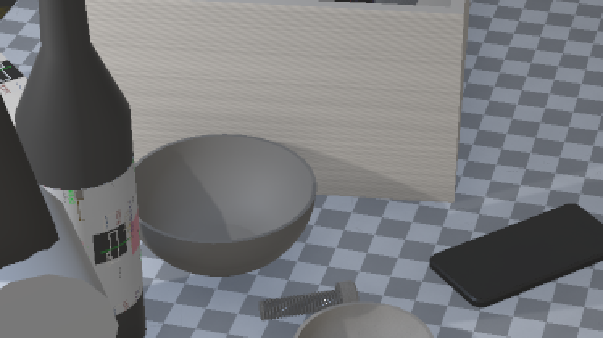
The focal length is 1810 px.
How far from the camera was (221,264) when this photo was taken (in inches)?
51.56

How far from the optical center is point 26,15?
1695mm

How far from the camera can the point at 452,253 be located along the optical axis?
1365mm

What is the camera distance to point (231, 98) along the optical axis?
1.406 meters

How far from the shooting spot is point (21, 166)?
3.230ft

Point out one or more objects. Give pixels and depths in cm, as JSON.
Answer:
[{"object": "phone", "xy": [526, 255], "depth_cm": 136.3}, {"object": "bolt", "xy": [308, 301], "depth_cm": 130.1}]

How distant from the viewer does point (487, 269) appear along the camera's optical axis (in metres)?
1.348

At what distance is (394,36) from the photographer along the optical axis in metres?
1.359

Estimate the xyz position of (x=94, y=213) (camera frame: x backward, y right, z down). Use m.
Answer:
(-1.201, -0.137, 0.029)

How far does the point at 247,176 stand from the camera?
1417 mm
